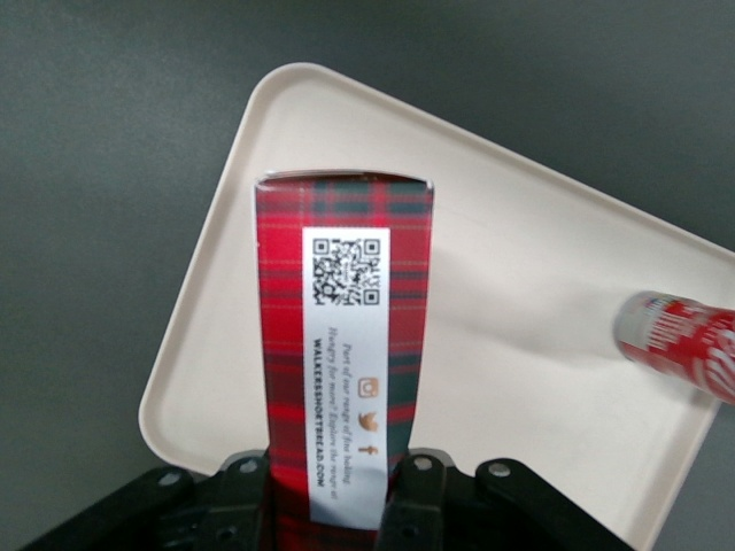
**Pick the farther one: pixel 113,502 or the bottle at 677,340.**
The bottle at 677,340

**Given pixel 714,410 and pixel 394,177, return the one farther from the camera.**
Pixel 714,410

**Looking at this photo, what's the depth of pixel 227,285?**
28.2 centimetres

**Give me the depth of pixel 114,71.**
26.1 centimetres

